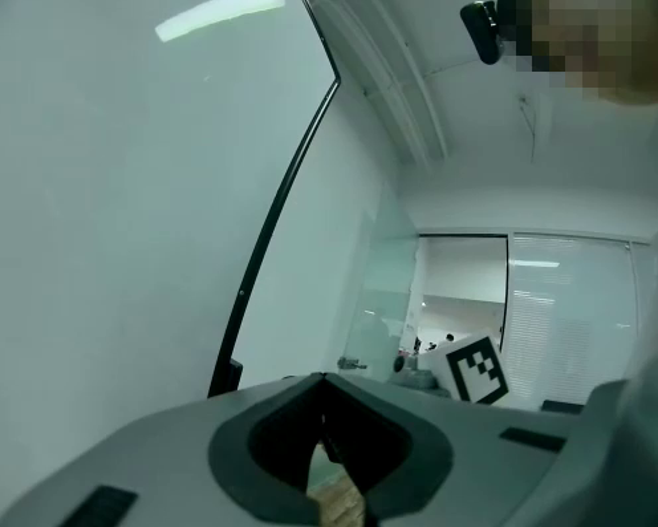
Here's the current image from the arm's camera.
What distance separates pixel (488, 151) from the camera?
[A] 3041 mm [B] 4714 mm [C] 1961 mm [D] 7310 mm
[C]
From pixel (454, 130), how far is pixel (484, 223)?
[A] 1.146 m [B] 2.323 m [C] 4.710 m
[A]
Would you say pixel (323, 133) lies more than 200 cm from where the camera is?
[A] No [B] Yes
[A]
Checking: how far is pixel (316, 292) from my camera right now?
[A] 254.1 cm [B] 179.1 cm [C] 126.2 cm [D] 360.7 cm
[C]
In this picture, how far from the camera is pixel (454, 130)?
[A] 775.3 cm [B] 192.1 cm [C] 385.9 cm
[B]
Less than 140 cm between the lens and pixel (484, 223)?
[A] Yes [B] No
[B]
